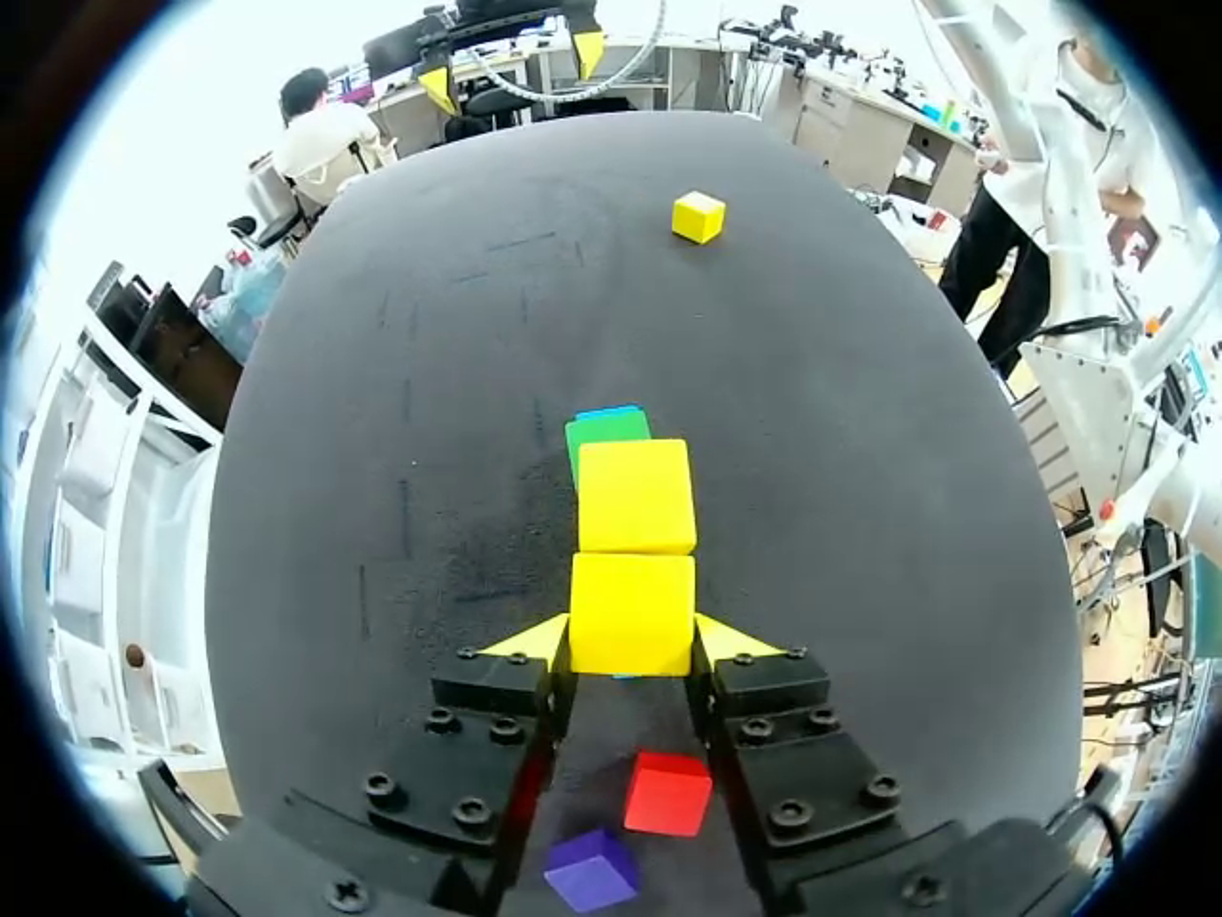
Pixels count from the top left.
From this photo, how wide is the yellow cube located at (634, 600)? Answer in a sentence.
To fit around the yellow cube located at (634, 600), the fingers should spread 0.032 meters.
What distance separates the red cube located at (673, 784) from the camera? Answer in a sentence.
From the viewpoint of this photo, the red cube located at (673, 784) is 0.121 meters away.
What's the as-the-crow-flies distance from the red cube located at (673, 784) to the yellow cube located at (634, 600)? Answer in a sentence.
The direct distance between the red cube located at (673, 784) and the yellow cube located at (634, 600) works out to 0.095 meters.
